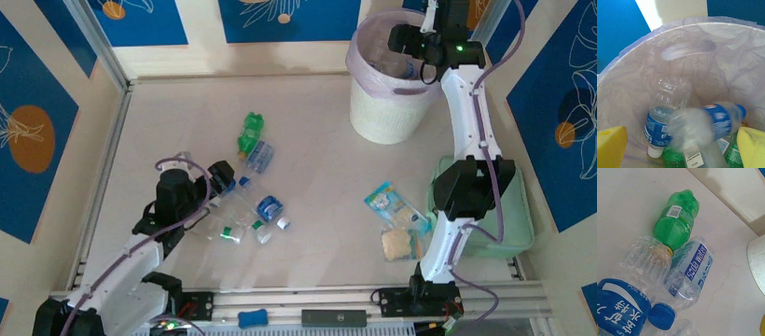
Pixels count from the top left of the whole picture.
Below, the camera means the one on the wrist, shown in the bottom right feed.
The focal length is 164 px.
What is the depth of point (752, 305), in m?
0.433
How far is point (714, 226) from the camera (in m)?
0.446
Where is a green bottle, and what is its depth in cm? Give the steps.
Location: (677, 221)
Opposite edges: (662, 211), (692, 227)
Span in the image = sqrt((692 - 662)^2 + (227 - 211)^2) = 34 px
Physical span: about 5.5 cm
Distance from the camera = focal length * physical span / span in the image = 164 * 5.5 / 34 = 26.5 cm
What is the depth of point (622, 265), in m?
0.171
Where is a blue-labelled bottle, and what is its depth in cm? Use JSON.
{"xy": [617, 312], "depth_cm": 13.7}
